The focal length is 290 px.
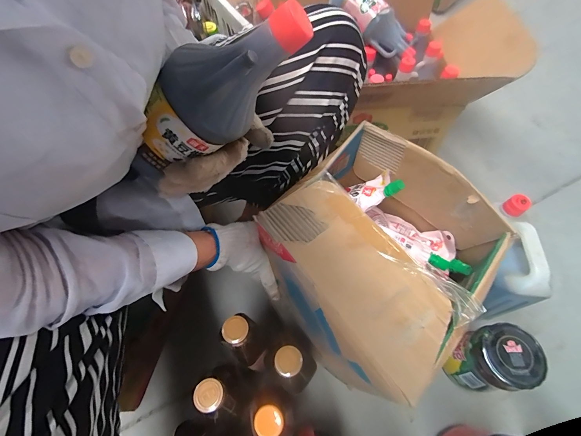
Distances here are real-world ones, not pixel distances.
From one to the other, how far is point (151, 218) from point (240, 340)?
178mm

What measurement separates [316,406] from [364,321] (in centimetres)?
32.1

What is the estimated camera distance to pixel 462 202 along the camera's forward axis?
389 millimetres

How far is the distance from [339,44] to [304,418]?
0.574 meters

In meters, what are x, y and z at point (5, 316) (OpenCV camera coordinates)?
(-0.201, 0.069, 0.206)

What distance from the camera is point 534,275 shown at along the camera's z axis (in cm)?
41.1

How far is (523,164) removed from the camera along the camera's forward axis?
0.756 metres

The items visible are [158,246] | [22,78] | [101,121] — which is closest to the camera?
[22,78]

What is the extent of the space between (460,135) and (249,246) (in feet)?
2.478

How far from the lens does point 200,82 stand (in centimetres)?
22.7

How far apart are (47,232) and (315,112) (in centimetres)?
30.7

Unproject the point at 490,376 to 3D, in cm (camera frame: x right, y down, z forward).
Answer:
(27.7, 22.0, 40.6)

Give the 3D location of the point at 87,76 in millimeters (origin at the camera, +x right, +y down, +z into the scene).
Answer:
(-113, -79, 163)

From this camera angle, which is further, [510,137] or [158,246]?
[510,137]

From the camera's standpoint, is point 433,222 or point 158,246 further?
point 433,222

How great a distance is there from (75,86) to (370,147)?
1.302 feet

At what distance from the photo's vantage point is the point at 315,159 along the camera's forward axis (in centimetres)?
45.6

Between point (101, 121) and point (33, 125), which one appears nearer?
point (33, 125)

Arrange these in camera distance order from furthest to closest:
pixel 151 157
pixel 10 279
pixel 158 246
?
1. pixel 158 246
2. pixel 151 157
3. pixel 10 279

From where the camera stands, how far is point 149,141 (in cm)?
26.7

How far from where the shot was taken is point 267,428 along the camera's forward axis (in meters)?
0.327

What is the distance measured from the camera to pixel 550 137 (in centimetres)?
77.4

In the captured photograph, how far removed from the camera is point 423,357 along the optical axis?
0.904 feet
